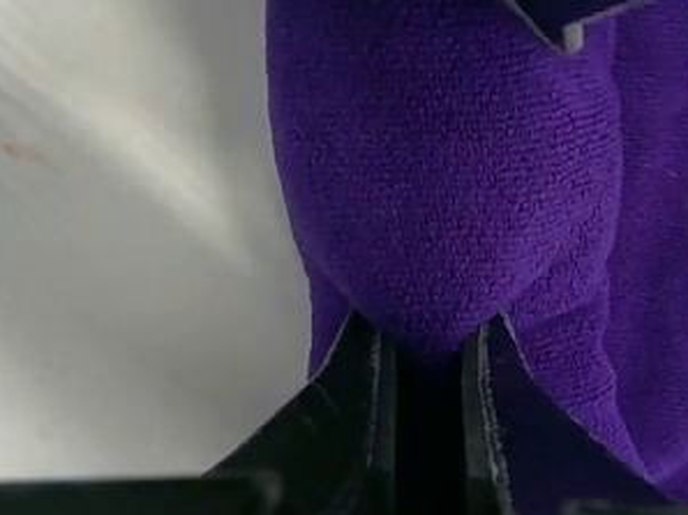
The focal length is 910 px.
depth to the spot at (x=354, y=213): 12.1 cm.
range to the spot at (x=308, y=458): 8.6 cm.
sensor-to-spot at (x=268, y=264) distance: 17.9 cm.
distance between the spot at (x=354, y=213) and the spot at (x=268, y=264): 6.0 cm.
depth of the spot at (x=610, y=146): 12.7 cm.
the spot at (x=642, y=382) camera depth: 16.8 cm.
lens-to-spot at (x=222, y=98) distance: 17.0 cm.
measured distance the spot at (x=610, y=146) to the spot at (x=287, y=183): 4.7 cm.
